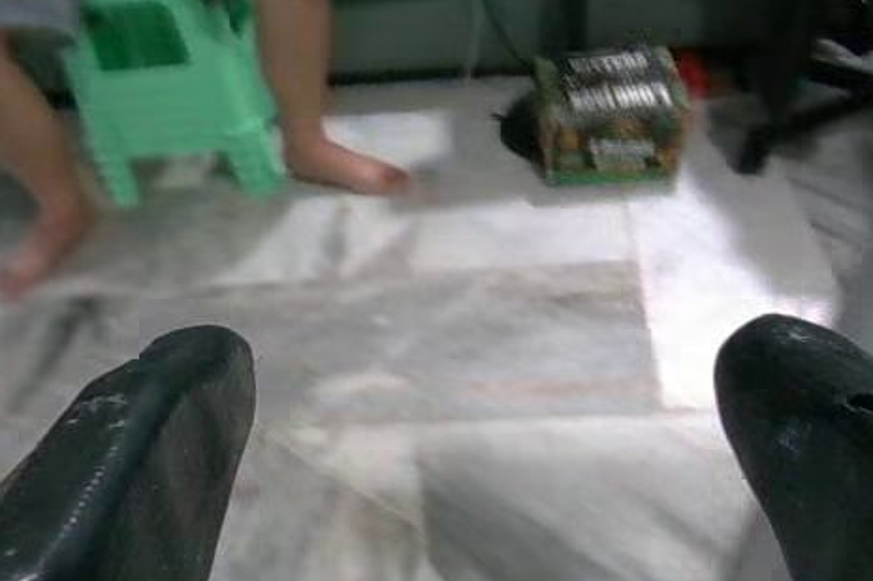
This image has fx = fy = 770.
I'm about to grab the small green box. How wide is it? A rough figure will do. Don't use digits.
Two hundred thirty millimetres.
depth of the small green box
A rough figure will do. Don't use digits.
One thousand one hundred ninety-five millimetres.
